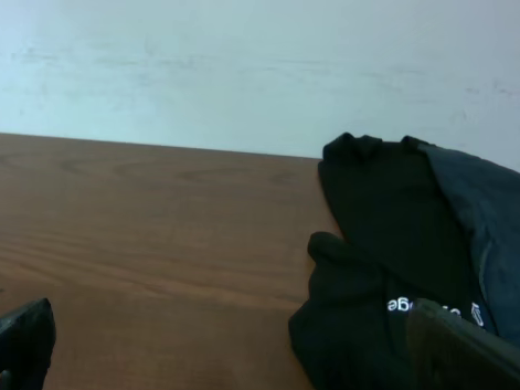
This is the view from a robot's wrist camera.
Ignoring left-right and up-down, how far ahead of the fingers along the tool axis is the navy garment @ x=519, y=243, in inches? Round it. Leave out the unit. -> 7
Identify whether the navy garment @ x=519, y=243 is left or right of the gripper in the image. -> right
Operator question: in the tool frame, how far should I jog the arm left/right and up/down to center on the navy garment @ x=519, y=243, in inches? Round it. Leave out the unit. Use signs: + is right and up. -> (9, -3)
